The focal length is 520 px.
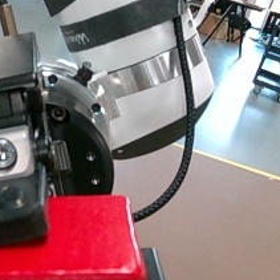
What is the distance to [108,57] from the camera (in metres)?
0.390

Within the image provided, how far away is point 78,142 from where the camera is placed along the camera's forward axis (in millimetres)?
282

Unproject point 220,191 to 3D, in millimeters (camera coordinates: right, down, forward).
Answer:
(185, 117, 1252)

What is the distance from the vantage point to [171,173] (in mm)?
1254

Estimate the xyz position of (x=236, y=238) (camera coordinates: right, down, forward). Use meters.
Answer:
(0.187, 0.190, 1.068)

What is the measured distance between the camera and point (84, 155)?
0.285m

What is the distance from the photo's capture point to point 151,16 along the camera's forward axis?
0.380 m

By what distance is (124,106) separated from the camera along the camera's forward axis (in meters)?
0.398

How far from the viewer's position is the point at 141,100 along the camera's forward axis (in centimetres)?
39.8

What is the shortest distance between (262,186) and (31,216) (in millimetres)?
1288

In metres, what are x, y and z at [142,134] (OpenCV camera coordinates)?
(0.001, -0.005, 0.408)

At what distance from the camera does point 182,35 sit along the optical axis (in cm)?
39.1

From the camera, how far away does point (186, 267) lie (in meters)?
0.916
